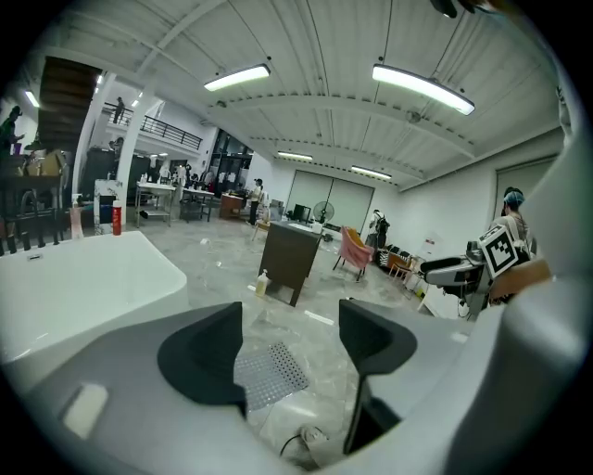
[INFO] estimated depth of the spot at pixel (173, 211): 2.943 m
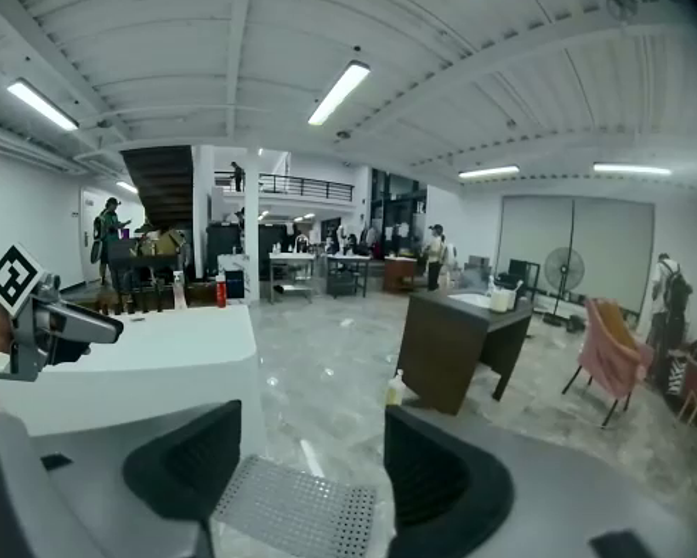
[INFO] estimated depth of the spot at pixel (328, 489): 0.677 m
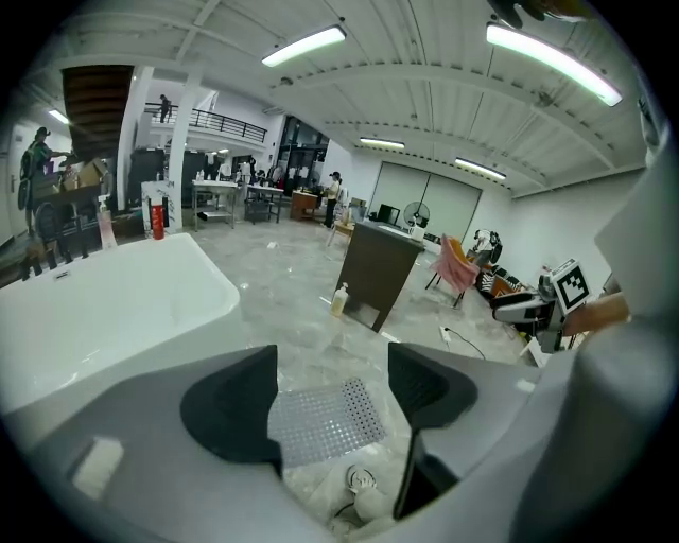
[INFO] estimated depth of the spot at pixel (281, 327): 1.059 m
